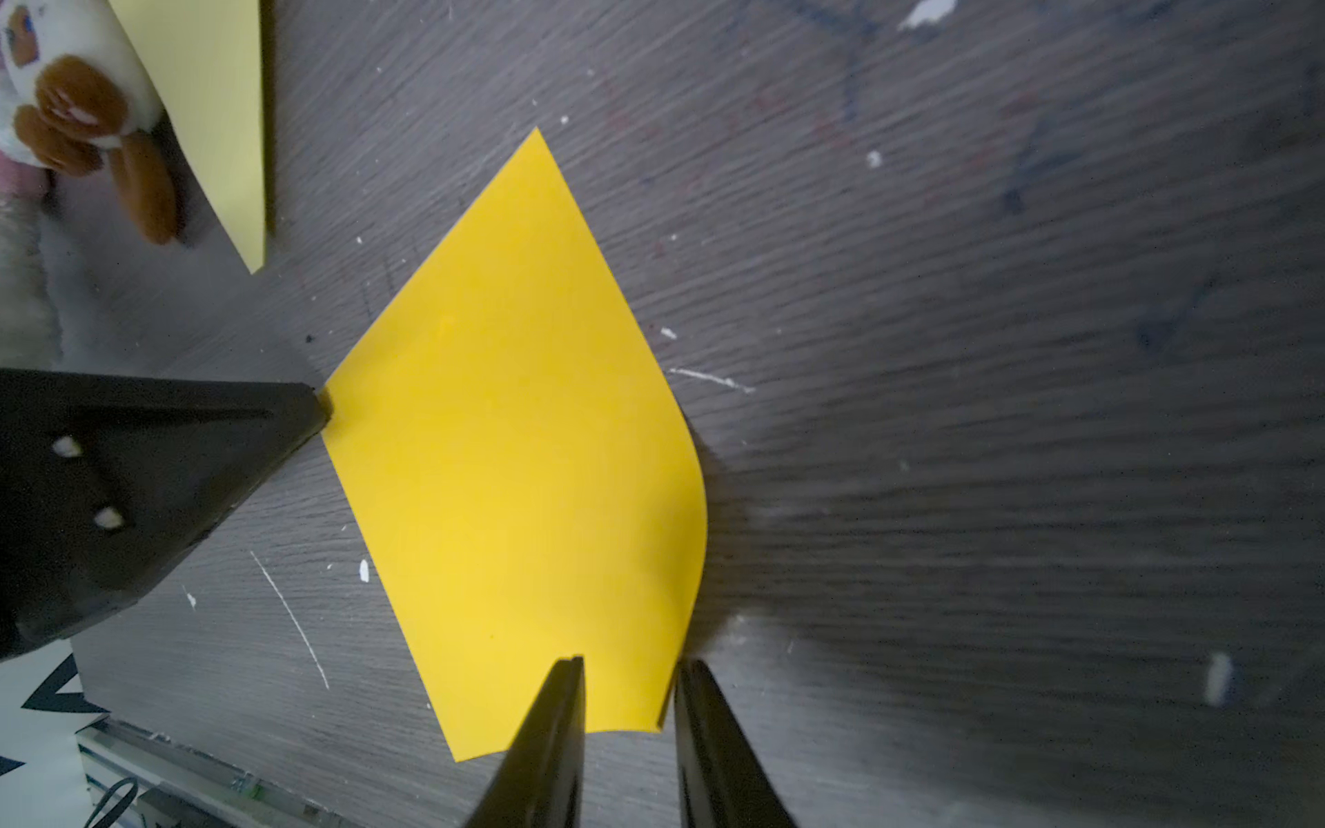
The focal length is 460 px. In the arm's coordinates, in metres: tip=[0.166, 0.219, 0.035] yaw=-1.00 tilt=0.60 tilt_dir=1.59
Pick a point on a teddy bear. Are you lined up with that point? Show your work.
Teddy bear: at (90, 105)
Going straight down, the gripper lands at: (696, 613)
Error right in the picture ≈ -0.252 m
Error up in the picture ≈ 0.150 m
Picture right, in the arm's axes = (cos(yaw), sin(yaw)) = (cos(-1.00), sin(-1.00)) = (0.540, -0.841)
Picture up, in the arm's axes = (-sin(yaw), cos(yaw)) = (0.841, 0.540)
Move = error right × picture right + error up × picture up = -0.252 × (0.540, -0.841) + 0.150 × (0.841, 0.540) = (-0.010, 0.293) m
Target = tip + move = (0.166, 0.219) + (-0.010, 0.293) = (0.156, 0.512) m
Length of the move = √((-0.010)² + 0.293²) = 0.293 m
Lined up (within 0.02 m)? 0.293 ≥ 0.02, so no
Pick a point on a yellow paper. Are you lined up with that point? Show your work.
Yellow paper: at (508, 435)
Going straight down, the gripper lands at: (696, 613)
Error right in the picture ≈ -0.060 m
Error up in the picture ≈ 0.038 m
Picture right, in the arm's axes = (cos(yaw), sin(yaw)) = (cos(-1.00), sin(-1.00)) = (0.540, -0.841)
Picture up, in the arm's axes = (-sin(yaw), cos(yaw)) = (0.841, 0.540)
Move = error right × picture right + error up × picture up = -0.060 × (0.540, -0.841) + 0.038 × (0.841, 0.540) = (0.000, 0.071) m
Target = tip + move = (0.166, 0.219) + (0.000, 0.071) = (0.166, 0.290) m
Length of the move = √(0.000² + 0.071²) = 0.071 m
Lined up (within 0.02 m)? 0.071 ≥ 0.02, so no
